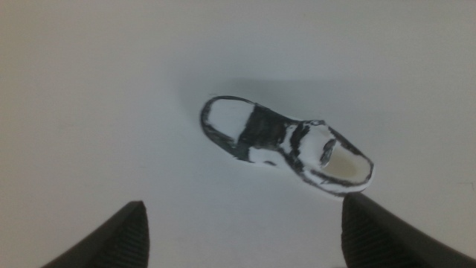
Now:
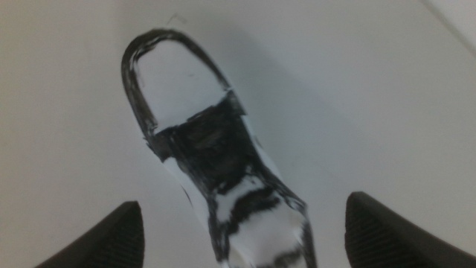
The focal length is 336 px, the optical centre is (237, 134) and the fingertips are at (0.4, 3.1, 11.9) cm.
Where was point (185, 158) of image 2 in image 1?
[255, 141]
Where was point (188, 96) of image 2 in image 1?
[237, 117]
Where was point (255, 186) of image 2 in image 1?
[293, 128]
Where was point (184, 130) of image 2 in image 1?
[247, 131]
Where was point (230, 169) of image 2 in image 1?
[278, 131]
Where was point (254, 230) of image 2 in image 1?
[306, 146]
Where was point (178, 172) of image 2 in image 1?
[258, 152]
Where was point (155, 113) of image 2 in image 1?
[229, 135]
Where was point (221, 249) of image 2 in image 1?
[298, 164]
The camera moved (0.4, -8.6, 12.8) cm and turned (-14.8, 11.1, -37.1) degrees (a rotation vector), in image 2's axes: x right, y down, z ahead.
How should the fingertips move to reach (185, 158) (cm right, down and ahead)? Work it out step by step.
In image 1: (255, 141)
Lens distortion: small
With the camera's turn undone = (255, 141) rotated by (14.8, -11.1, 37.1) degrees = (213, 47)
Disparity in y = 47 - 158 = -111 px
Pixels from centre = 47 - 134 = -87 px
Depth = (focal length * move down - pixels from centre * move ahead) / disparity = (336 * (-8.6) - (-87) * 12.8) / (-111) = (-2889.6 - (-1113.6)) / (-111) = -1776 / (-111) = 16.0 cm
Right of the camera = (x - centre x) * depth / focal length = (185 - 237) * 16.0 / 336 = -2.5 cm
Down from the camera = (y - centre y) * depth / focal length = (158 - 134) * 16.0 / 336 = 1.1 cm
From the fingertips = (right, down, depth) - fingertips = (-2.5, 1.1, 16.0) - (0.4, 3.1, 11.9) = (-2.9, -2.0, 4.1) cm
Between the fingers? no
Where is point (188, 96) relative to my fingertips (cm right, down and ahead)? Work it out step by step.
In image 1: (237, 117)
Lens distortion: small
With the camera's turn undone = (237, 117) rotated by (14.8, -11.1, 37.1) degrees = (213, 14)
Disparity in y = 14 - 96 = -82 px
Pixels from centre = 14 - 134 = -120 px
Depth = (focal length * move down - pixels from centre * move ahead) / disparity = (336 * (-8.6) - (-120) * 12.8) / (-82) = (-2889.6 - (-1536)) / (-82) = -1353.6 / (-82) = 16.5 cm
Right of the camera = (x - centre x) * depth / focal length = (188 - 237) * 16.5 / 336 = -2.4 cm
Down from the camera = (y - centre y) * depth / focal length = (96 - 134) * 16.5 / 336 = -1.9 cm
From the fingertips = (right, down, depth) - fingertips = (-2.4, -1.9, 16.5) - (0.4, 3.1, 11.9) = (-2.8, -5.0, 4.6) cm
Between the fingers? no
